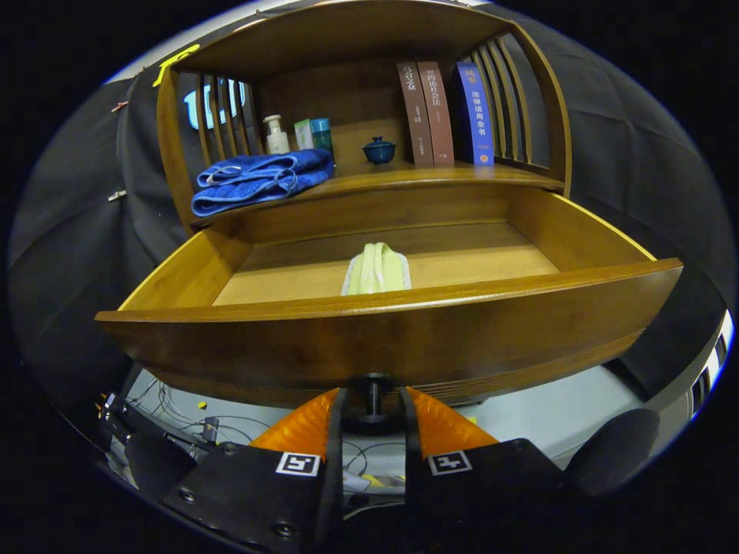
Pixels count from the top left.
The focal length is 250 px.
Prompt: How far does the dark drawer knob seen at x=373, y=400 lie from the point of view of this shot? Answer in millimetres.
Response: ~117mm

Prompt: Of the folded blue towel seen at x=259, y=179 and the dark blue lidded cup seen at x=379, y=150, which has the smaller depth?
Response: the folded blue towel

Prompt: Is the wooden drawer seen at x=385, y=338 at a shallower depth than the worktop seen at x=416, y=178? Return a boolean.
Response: true

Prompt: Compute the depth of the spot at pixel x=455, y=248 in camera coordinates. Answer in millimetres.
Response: ~352mm

